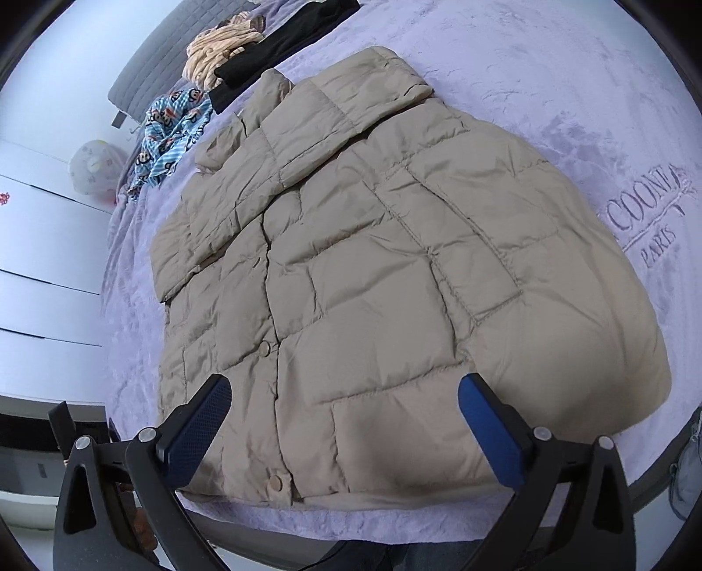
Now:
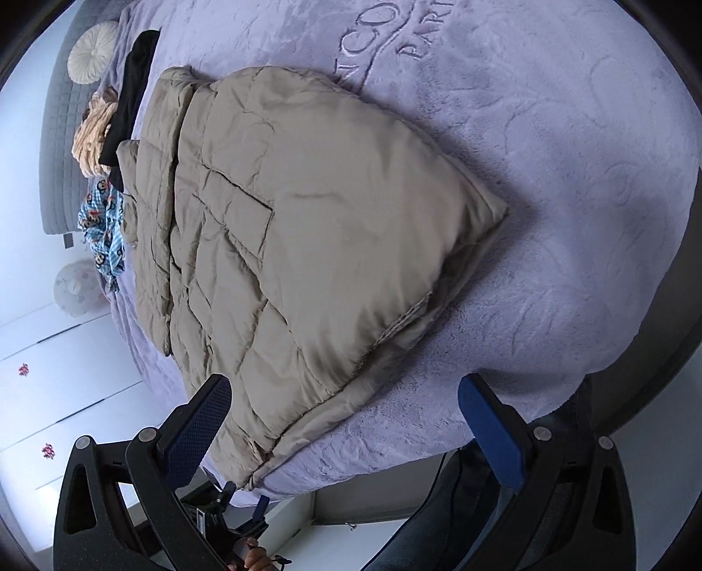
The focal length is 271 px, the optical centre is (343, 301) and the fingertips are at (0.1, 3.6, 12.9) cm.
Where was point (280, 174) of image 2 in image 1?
[551, 270]
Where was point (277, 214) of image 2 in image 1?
[530, 300]
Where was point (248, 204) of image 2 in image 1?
[493, 264]
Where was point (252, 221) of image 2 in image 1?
[489, 282]
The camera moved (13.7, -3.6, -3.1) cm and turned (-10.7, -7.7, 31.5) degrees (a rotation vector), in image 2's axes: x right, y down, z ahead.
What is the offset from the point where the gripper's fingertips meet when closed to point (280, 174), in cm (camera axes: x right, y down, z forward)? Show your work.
Same point in image 1: (551, 270)
Lens distortion: too large to triangulate
Estimated depth: about 12.5 cm
Right of the camera: about -3.2 cm
Down from the camera: about -6.5 cm
Offset = (right, down, depth) - fingertips = (-3.2, -6.5, 12.5) - (0.1, 3.6, 12.9) = (-3.3, -10.1, -0.4) cm
Between the fingers? no
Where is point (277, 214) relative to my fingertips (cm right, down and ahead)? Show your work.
Same point in image 1: (530, 300)
Lens distortion: too large to triangulate
Estimated depth: about 13.6 cm
Right of the camera: about -3.5 cm
Down from the camera: about -4.6 cm
Offset = (right, down, depth) - fingertips = (-3.5, -4.6, 13.6) - (0.1, 3.6, 12.9) = (-3.6, -8.2, 0.7) cm
Between the fingers? no
